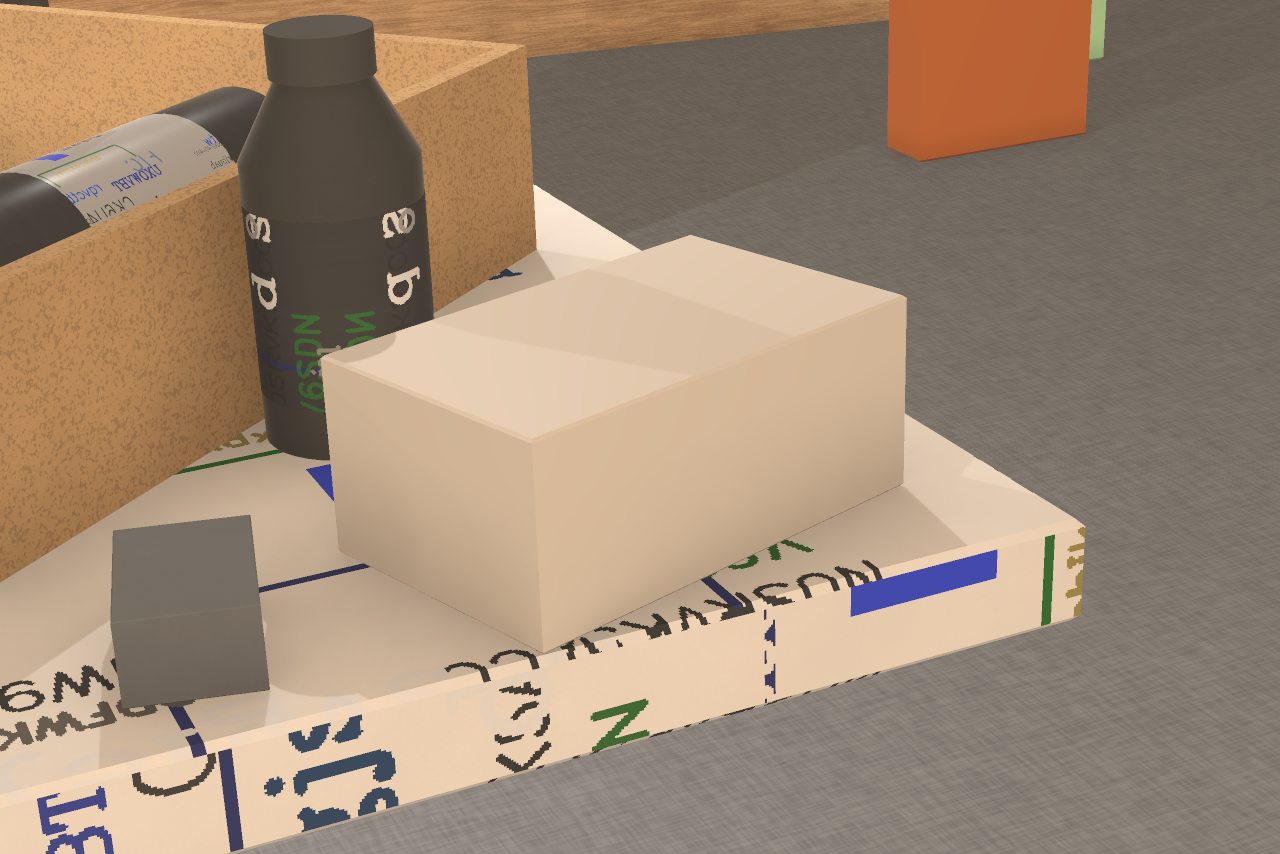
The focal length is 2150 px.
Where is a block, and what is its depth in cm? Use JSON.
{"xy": [187, 612], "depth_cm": 47.8}
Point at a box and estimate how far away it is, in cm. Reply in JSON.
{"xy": [614, 433], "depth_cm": 49.7}
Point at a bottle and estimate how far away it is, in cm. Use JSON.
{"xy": [327, 218], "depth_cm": 58.1}
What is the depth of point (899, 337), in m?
0.563
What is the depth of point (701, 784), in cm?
164.9
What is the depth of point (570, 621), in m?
0.503
